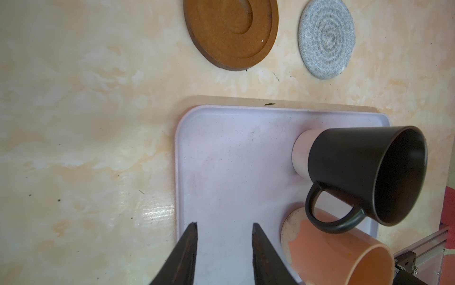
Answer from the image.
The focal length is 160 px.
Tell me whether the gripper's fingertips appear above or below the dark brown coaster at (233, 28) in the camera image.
Below.
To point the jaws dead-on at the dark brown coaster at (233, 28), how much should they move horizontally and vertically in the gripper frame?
Right 1.2 centimetres and up 11.2 centimetres.
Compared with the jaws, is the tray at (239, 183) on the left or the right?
Right.
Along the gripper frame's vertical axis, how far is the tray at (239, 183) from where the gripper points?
Down 5.0 centimetres.
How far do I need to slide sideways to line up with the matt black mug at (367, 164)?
Right 12.6 centimetres.
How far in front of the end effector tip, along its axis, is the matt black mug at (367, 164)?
5.2 centimetres.
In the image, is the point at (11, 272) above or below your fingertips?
Below.
